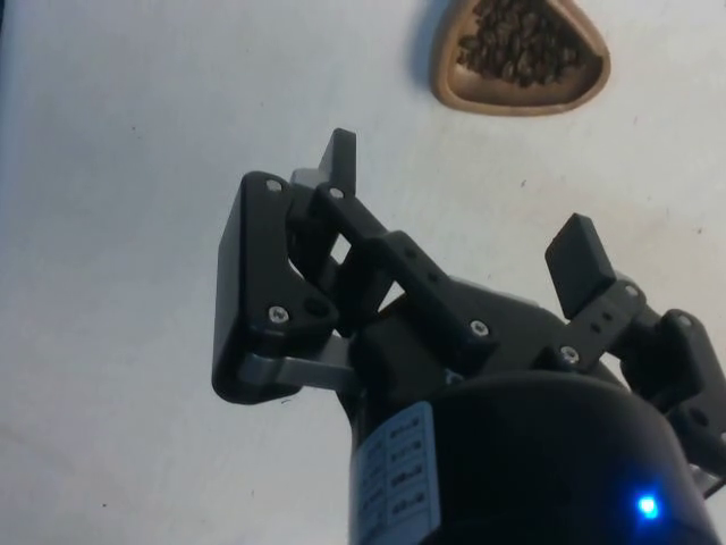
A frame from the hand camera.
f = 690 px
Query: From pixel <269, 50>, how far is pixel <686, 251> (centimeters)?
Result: Roughly 30.1 cm in a straight line.
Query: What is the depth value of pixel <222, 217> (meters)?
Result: Estimated at 0.434 m.
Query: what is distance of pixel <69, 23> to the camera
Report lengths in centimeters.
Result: The depth is 35.6 cm.
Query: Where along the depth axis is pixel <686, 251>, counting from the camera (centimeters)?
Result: It's roughly 46.5 cm from the lens.
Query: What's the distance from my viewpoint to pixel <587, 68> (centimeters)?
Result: About 36.8 cm.
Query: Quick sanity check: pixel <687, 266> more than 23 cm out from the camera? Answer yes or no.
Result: Yes.
